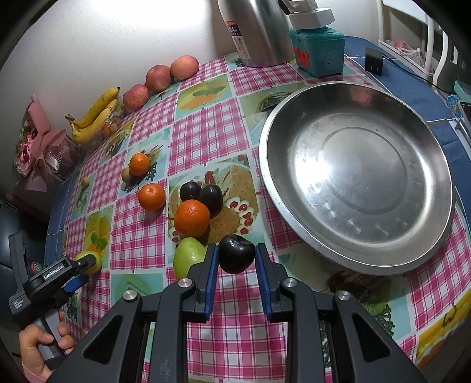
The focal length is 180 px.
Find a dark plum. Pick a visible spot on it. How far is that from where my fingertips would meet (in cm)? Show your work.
Where the fingertips would meet: pixel (236, 252), depth ≈ 12.9 cm
Dark plum: pixel (236, 254), depth ≈ 11.6 cm
Ahead = object depth − fingertip depth = 11.6 − 12.9 = -1.3 cm
Right of the fingertips ≈ 0.0 cm
Down from the fingertips ≈ -0.2 cm
Straight-line distance = √(ahead² + right² + down²) = √((-1.3)² + 0.0² + (-0.2)²) = 1.3 cm
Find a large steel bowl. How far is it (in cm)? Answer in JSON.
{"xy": [358, 258], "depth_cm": 11.0}
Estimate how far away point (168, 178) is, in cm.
24.2
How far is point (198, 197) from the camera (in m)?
0.192
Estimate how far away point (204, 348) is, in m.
0.131
